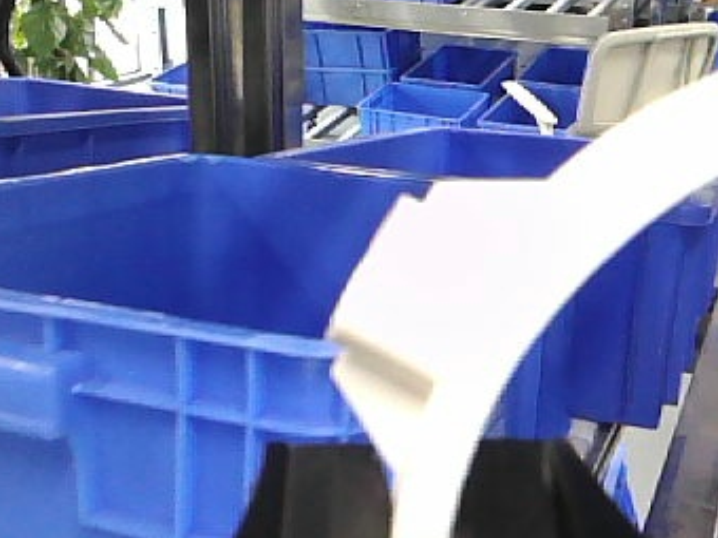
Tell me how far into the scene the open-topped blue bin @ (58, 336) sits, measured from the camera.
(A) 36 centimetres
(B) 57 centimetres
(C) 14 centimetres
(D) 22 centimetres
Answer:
(A)
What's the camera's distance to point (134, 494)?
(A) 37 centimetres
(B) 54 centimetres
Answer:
(A)
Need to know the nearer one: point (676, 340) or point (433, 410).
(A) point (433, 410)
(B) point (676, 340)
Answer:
(A)
